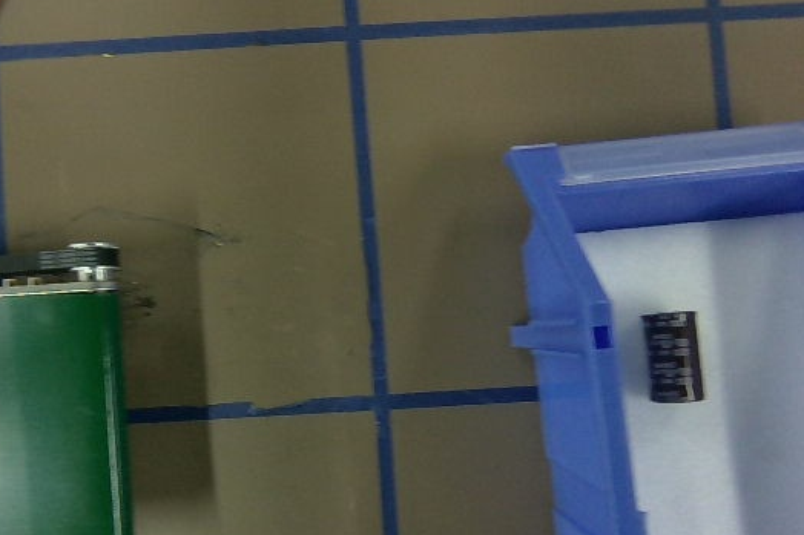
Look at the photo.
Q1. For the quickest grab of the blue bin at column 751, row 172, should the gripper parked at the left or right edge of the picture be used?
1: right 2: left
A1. 1

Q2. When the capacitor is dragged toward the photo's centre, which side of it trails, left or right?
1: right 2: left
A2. 1

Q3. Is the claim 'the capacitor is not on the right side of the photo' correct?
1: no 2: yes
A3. 1

